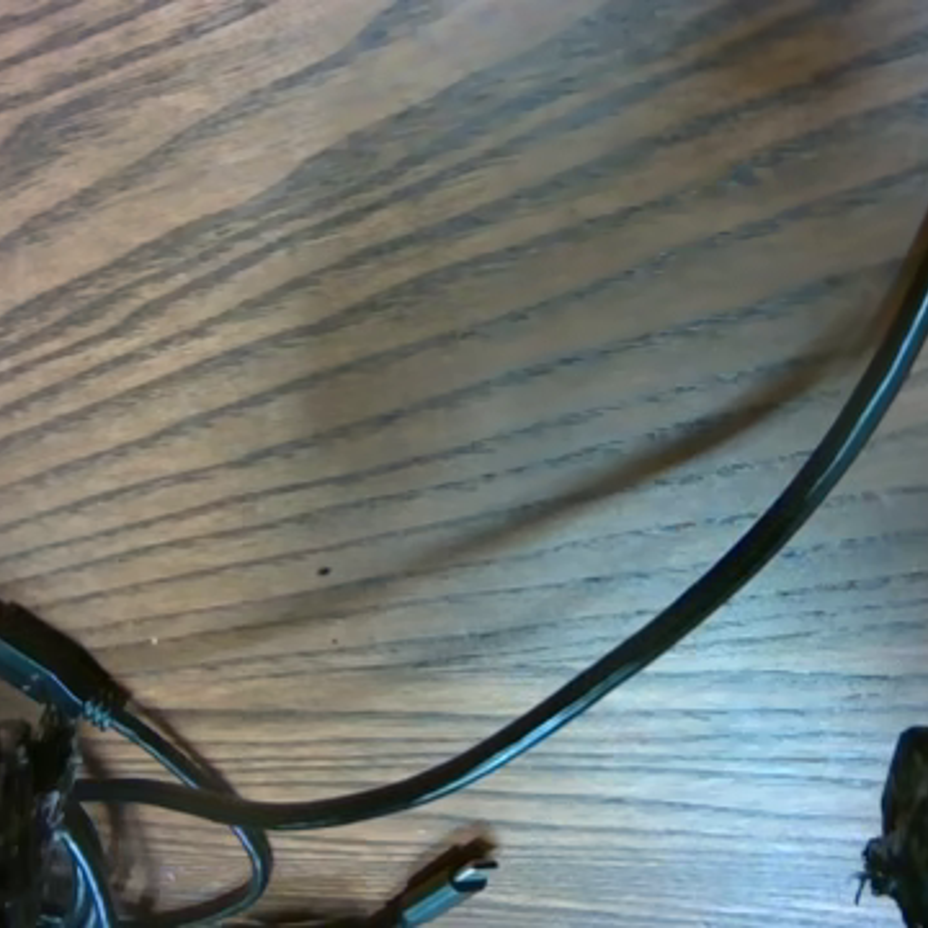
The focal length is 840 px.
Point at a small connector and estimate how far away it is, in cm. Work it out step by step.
Location: (34, 658)
Endpoints: (10, 685), (51, 626)
Size in pixels = sqrt((51 - 10)^2 + (685 - 626)^2) = 72 px
True size: about 1.7 cm
Depth = focal length * true size / size in pixels = 840 * 1.7 / 72 = 19.8 cm
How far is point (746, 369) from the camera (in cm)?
12.8
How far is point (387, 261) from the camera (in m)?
0.13
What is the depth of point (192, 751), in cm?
20.4
